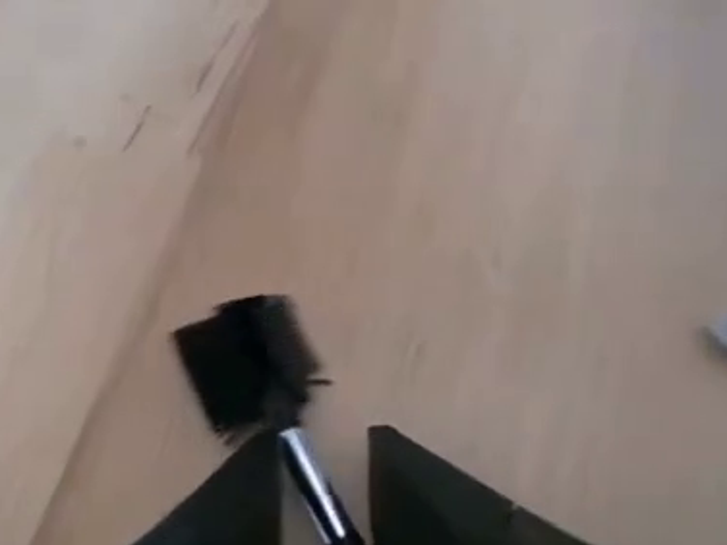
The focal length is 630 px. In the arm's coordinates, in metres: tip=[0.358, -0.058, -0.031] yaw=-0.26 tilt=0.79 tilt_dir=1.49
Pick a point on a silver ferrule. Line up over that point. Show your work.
Silver ferrule: at (329, 522)
Going straight down, the gripper lands at: (330, 462)
Error right in the picture ≈ 0.001 m
Error up in the picture ≈ -0.012 m
Picture right, in the arm's axes = (cos(yaw), sin(yaw)) = (cos(-0.26), sin(-0.26)) = (0.966, -0.257)
Picture up, in the arm's axes = (-sin(yaw), cos(yaw)) = (0.257, 0.966)
Move = error right × picture right + error up × picture up = 0.001 × (0.966, -0.257) + (-0.012) × (0.257, 0.966) = (-0.002, -0.012) m
New position = tip + move = (0.358, -0.058) + (-0.002, -0.012) = (0.356, -0.070) m
Distance to move = √((-0.002)² + (-0.012)²) = 0.012 m
Lined up before the move (within 0.02 m)? 0.012 < 0.02, so yes
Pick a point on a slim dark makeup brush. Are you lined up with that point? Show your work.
Slim dark makeup brush: at (248, 356)
Going straight down, the gripper lands at: (330, 462)
Error right in the picture ≈ -0.011 m
Error up in the picture ≈ 0.015 m
Picture right, in the arm's axes = (cos(yaw), sin(yaw)) = (cos(-0.26), sin(-0.26)) = (0.966, -0.257)
Picture up, in the arm's axes = (-sin(yaw), cos(yaw)) = (0.257, 0.966)
Move = error right × picture right + error up × picture up = -0.011 × (0.966, -0.257) + 0.015 × (0.257, 0.966) = (-0.007, 0.017) m
New position = tip + move = (0.358, -0.058) + (-0.007, 0.017) = (0.351, -0.041) m
Distance to move = √((-0.007)² + 0.017²) = 0.018 m
Lined up (within 0.02 m)? 0.018 < 0.02, so yes
